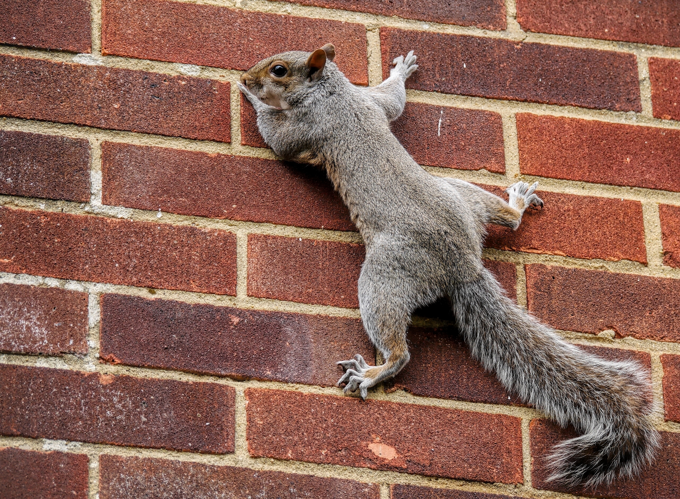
Based on the photo, the length of the red brick at (229, 339) is estimated at 8.2 inches.
Taking its longest dimension, the grey squirrel at (446, 262) measures about 17.3 inches.
From the lens, the grey squirrel at (446, 262) is about 31.1 inches away.
The estimated distance from the red brick at (229, 339) to the grey squirrel at (446, 262) is 7.1 inches.
